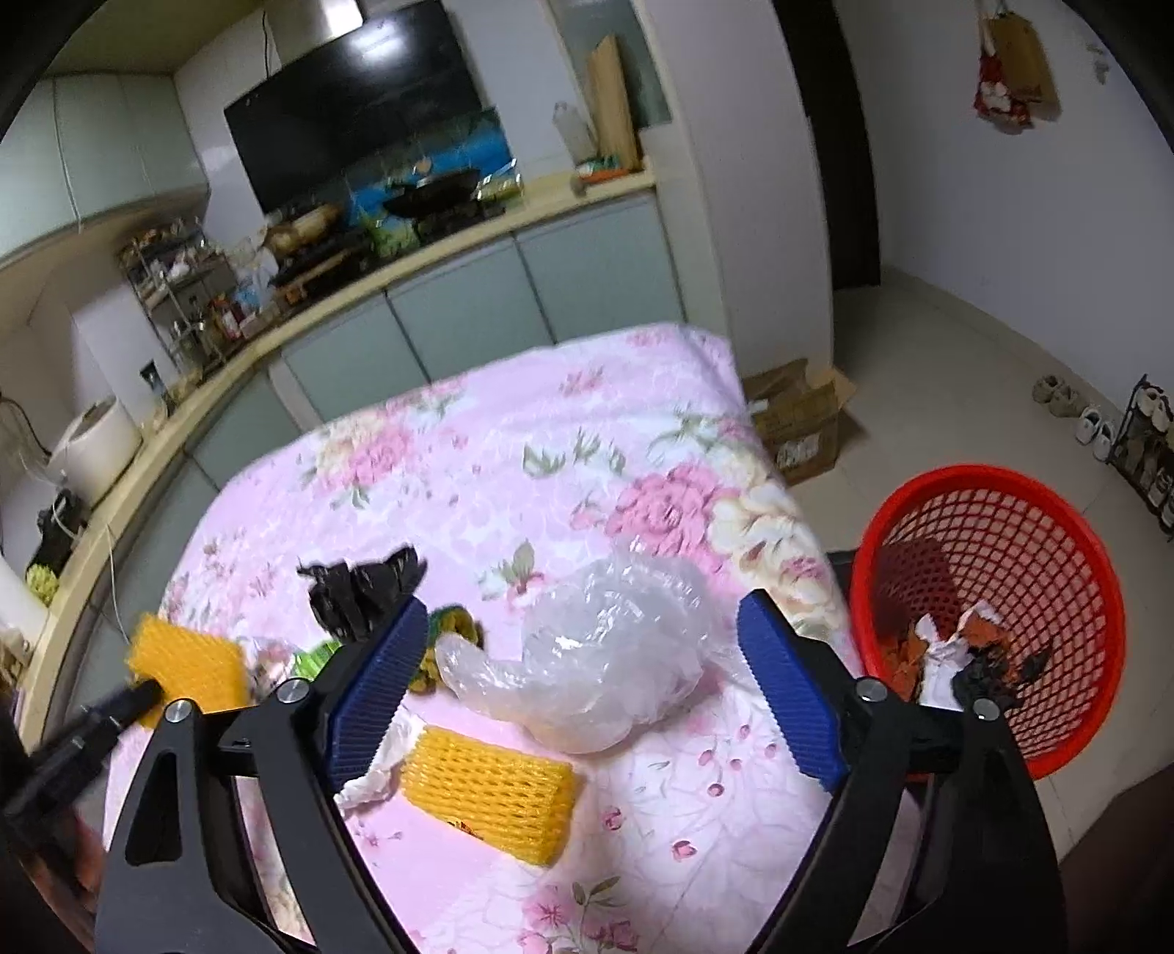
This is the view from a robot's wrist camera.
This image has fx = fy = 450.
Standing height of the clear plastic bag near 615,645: 7.1 centimeters
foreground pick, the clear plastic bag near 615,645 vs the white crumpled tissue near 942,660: The clear plastic bag
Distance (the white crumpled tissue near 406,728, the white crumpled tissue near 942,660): 39.1 centimeters
